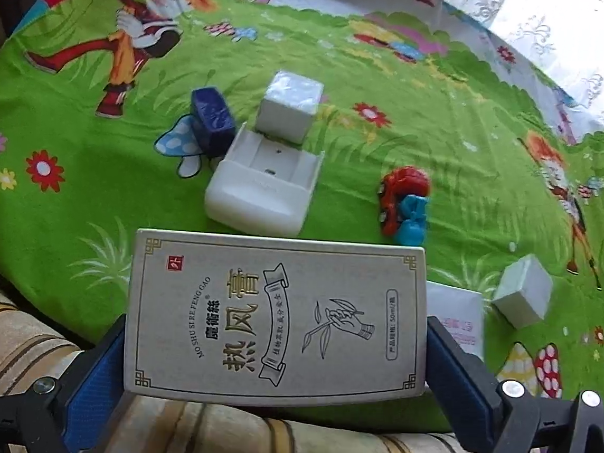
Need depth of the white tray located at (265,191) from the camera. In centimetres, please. 19.8
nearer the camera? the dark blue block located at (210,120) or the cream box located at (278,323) cream box
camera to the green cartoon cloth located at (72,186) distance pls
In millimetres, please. 199
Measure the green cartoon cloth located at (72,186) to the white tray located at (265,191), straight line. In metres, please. 0.139
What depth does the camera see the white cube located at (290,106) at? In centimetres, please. 22.7
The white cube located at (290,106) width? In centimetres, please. 4.0
